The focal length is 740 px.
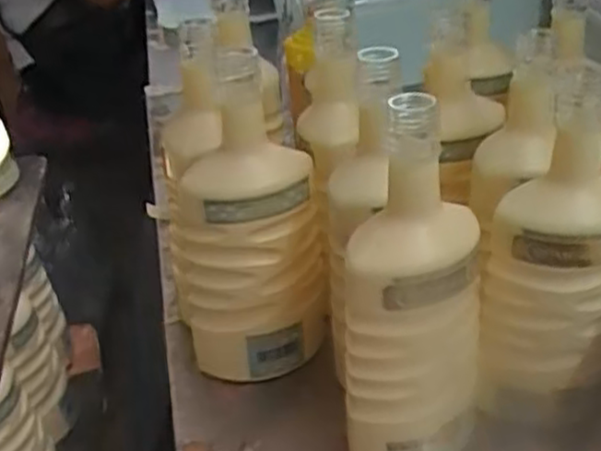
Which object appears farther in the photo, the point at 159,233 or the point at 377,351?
the point at 159,233

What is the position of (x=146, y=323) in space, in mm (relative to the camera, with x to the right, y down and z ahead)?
(-326, 209, 1587)

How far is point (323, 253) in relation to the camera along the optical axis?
61.6 cm

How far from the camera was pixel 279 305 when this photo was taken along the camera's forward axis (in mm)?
566

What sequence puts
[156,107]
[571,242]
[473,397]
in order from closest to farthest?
[571,242]
[473,397]
[156,107]

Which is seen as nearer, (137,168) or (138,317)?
(137,168)

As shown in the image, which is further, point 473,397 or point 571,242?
point 473,397

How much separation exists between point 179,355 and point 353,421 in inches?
7.77

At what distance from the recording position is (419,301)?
43.9 centimetres

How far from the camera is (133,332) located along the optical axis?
1.60 m

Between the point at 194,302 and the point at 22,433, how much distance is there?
0.30m

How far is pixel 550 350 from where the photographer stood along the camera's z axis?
49.1cm

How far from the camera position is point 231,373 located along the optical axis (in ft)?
1.93

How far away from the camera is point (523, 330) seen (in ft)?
1.61

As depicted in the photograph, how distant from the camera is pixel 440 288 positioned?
44.0cm

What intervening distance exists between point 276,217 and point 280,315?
0.285 ft

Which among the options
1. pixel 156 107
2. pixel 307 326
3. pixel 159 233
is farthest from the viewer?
pixel 156 107

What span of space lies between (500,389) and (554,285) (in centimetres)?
9.6

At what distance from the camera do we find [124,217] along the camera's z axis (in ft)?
4.72

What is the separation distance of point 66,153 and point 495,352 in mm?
1093

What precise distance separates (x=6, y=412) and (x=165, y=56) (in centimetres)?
57.3

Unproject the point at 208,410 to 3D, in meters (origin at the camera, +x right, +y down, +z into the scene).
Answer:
(-0.070, 0.142, 0.565)

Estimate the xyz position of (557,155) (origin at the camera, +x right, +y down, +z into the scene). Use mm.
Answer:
(167, -46, 469)
